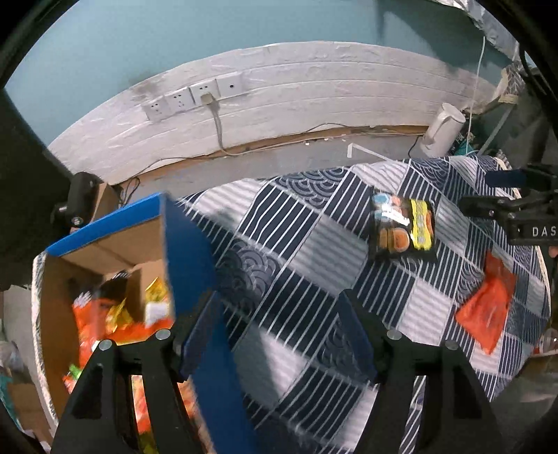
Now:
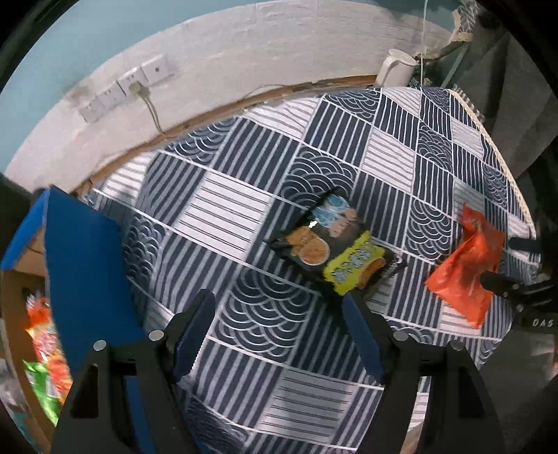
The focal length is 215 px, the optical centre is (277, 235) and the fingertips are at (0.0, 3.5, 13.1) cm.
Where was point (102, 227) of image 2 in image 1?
[201, 244]
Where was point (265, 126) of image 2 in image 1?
[367, 183]
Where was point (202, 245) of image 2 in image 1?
[313, 283]
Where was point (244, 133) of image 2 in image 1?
[352, 187]
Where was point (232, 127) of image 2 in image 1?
[342, 179]
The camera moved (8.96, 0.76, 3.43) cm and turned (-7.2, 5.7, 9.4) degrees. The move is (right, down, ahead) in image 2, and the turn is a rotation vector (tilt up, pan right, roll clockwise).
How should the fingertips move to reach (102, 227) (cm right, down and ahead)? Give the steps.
Same point in image 1: (201, 244)
Lens distortion: too large to triangulate
Depth by eye ≈ 17.2 cm
Right of the camera ≈ -18.8 cm
Down from the camera ≈ -0.8 cm
From the fingertips = (right, down, depth) - fingertips = (-18.8, -0.8, 17.2) - (0.0, 3.5, 13.1) = (-18.8, -4.3, 4.1) cm
Would the fingertips close on that exact spot? no
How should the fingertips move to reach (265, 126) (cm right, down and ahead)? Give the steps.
Same point in image 1: (367, 183)
Lens distortion: too large to triangulate
Depth by eye ≈ 21.8 cm
Right of the camera ≈ -1.4 cm
Down from the camera ≈ -12.2 cm
From the fingertips = (right, down, depth) - fingertips = (-1.4, -12.2, 21.8) - (0.0, 3.5, 13.1) = (-1.4, -15.7, 8.7) cm
Would the fingertips close on that exact spot? no
